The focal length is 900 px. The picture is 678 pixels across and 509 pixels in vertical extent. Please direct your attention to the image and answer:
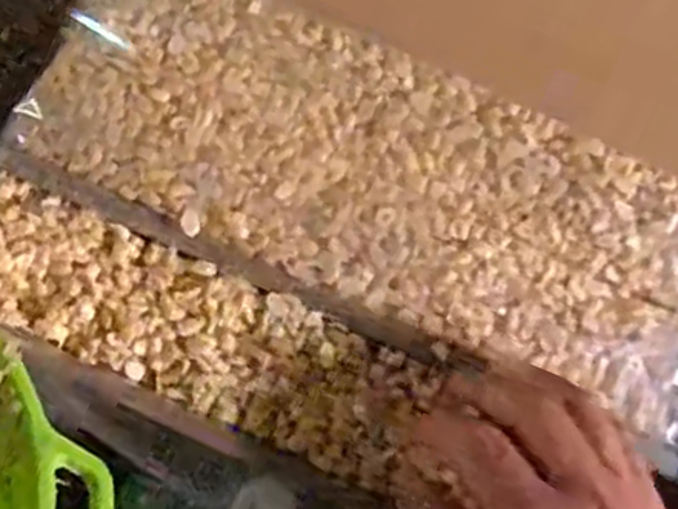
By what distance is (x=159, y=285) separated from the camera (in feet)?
1.394

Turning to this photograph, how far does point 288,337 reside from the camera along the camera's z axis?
429 mm

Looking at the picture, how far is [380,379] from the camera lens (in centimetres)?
44.2

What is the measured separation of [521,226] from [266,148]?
132mm

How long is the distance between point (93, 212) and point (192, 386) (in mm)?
95

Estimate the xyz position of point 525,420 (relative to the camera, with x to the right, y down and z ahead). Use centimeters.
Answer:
(7.5, 6.7, 39.5)

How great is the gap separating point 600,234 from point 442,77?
10.9 cm

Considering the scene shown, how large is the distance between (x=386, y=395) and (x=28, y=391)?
0.166 metres

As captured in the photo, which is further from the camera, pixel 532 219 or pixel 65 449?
pixel 532 219

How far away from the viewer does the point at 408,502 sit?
42.9 cm

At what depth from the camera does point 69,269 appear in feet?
1.373

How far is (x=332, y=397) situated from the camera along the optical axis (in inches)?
16.90

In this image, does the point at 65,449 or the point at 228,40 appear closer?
the point at 65,449

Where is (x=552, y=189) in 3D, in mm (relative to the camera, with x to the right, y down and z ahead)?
(104, -34, 462)

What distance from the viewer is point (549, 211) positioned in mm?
462

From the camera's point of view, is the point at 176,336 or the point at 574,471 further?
the point at 176,336

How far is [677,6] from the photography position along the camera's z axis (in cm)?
58.2

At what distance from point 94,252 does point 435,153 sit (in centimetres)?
17.6

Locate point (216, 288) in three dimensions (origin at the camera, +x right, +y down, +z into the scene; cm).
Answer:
(-5.9, 1.5, 42.5)

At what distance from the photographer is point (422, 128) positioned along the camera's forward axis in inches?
17.89

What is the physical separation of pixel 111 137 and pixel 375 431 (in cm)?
18.7
